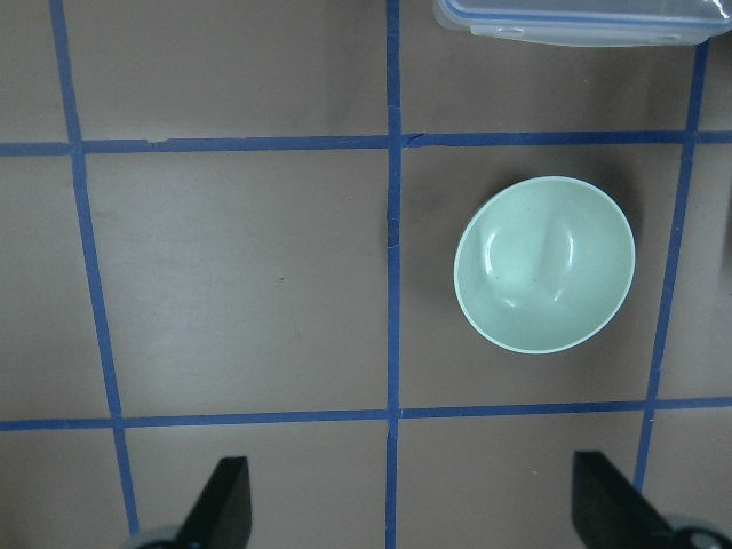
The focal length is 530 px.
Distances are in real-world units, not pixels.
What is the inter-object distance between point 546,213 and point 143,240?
326 millimetres

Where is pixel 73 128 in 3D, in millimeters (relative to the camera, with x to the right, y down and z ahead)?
(-225, -111, 405)

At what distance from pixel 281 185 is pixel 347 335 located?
5.47 inches

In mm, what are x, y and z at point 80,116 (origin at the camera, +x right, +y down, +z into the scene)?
(-218, -120, 403)

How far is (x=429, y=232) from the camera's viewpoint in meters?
0.440

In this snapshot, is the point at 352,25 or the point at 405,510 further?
the point at 405,510

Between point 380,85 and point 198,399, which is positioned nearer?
point 380,85

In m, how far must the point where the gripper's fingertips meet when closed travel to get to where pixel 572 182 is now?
0.285

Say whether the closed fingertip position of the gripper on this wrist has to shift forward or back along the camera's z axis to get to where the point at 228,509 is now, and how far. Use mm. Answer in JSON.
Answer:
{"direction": "back", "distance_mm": 36}

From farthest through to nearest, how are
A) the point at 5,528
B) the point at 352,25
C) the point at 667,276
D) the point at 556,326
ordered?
1. the point at 5,528
2. the point at 667,276
3. the point at 556,326
4. the point at 352,25

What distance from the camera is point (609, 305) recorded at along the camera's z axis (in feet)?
1.346

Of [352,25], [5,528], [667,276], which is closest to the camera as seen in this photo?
[352,25]

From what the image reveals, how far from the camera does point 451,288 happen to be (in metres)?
0.454

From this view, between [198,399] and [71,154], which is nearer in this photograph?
[71,154]

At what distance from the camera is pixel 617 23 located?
331 mm

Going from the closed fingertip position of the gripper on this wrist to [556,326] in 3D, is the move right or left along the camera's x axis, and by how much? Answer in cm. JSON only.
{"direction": "right", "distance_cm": 14.0}

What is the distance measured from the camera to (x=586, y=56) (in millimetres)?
406

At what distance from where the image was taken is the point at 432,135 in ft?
1.372

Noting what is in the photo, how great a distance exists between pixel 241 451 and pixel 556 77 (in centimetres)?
41.6

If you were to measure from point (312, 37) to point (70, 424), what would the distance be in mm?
392

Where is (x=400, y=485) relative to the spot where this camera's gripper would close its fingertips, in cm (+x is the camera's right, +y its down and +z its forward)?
(1.9, 14.3, 34.6)

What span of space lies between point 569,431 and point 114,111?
47.6cm

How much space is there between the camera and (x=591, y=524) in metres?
0.133

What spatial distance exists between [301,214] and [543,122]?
205 mm

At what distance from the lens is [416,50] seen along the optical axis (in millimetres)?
401

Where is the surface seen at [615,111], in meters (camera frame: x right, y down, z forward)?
(0.195, -0.129, 0.419)

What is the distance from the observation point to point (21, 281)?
17.15 inches
